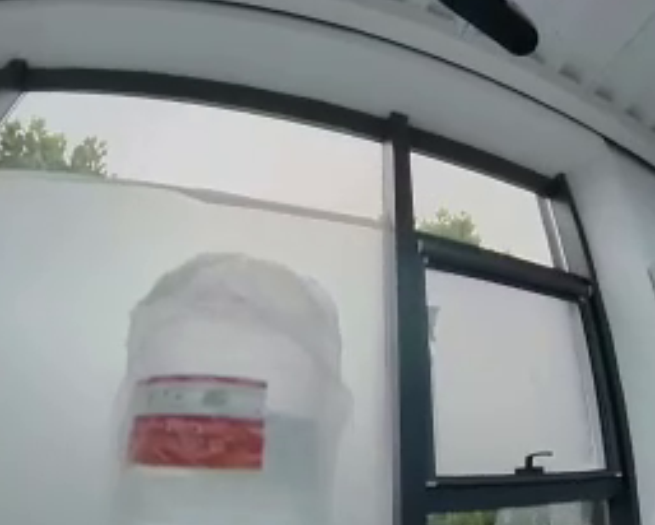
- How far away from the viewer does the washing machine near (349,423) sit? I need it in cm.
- The camera can't see the washing machine from here.
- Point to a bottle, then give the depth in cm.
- (223,416), 36.1cm
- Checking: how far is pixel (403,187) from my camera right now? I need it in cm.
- Estimated at 142.6cm.
